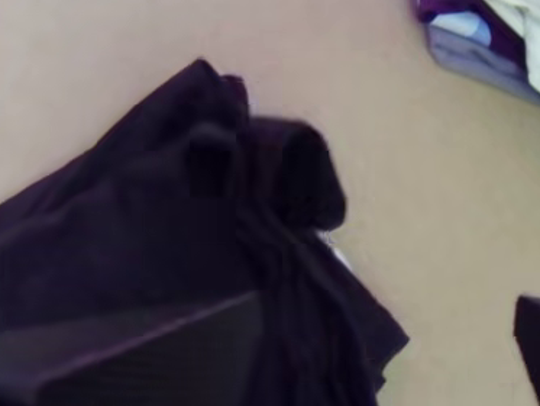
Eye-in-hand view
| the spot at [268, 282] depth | 25.6 centimetres |
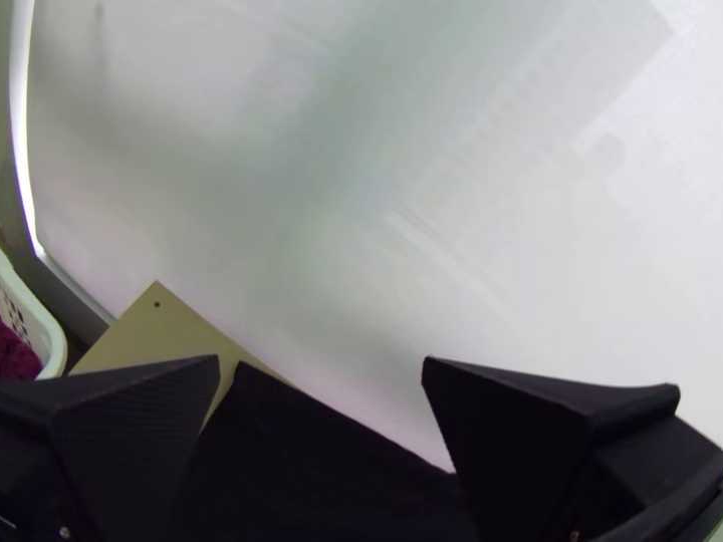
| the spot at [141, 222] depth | 38.3 centimetres |
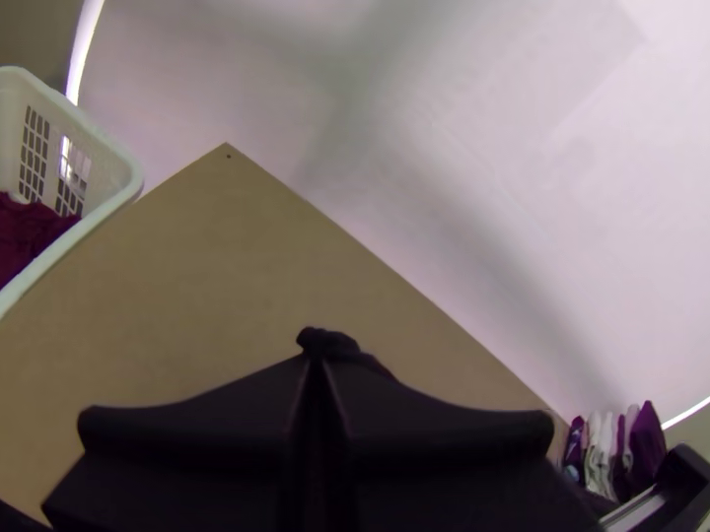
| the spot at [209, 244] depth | 34.1 centimetres |
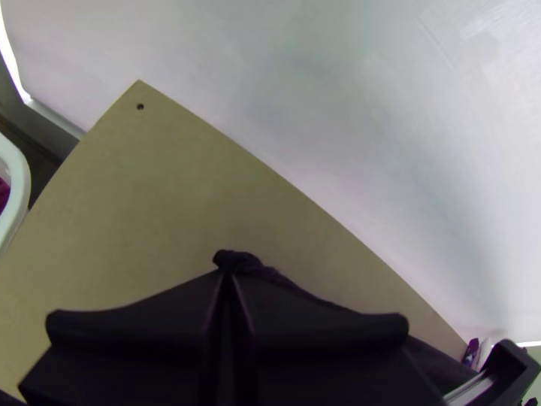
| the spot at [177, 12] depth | 17.7 centimetres |
